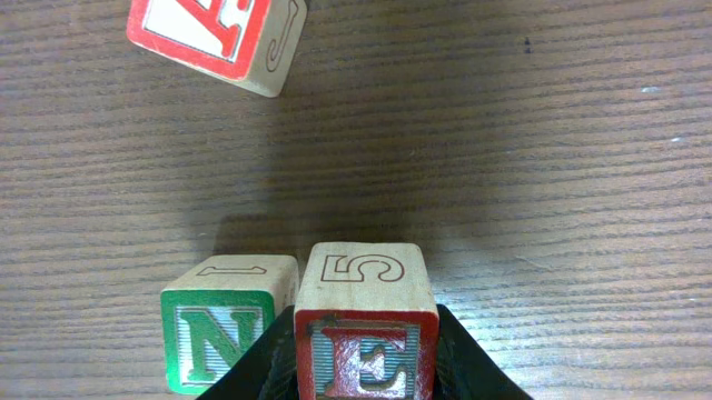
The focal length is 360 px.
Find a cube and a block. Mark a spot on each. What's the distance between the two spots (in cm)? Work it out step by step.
Cube: at (230, 38), depth ≈ 8.1 cm
Block: at (364, 310), depth ≈ 7.2 cm
Gap in the image plane ≈ 6.6 cm
Depth gap = 8.1 - 7.2 = 0.9 cm
Straight-line distance = √(gap in the image plane² + depth gap²) = √(6.6² + 0.9²) = 6.7 cm
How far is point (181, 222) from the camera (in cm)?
11.9
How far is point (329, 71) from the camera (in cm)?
11.1
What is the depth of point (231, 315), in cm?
9.0
